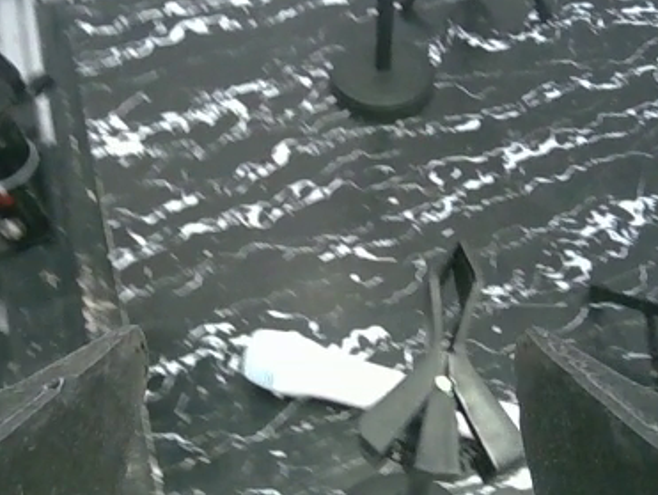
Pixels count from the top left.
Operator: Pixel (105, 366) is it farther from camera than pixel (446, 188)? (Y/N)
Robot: N
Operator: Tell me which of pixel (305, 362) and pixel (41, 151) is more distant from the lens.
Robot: pixel (41, 151)
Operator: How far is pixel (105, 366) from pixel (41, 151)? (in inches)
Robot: 25.0
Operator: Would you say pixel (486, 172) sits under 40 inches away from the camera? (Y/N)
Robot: Y
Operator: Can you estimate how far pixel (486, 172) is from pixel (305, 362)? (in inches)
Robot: 10.7
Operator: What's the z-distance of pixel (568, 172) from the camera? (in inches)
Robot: 25.9
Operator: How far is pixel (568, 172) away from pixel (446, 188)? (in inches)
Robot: 4.7
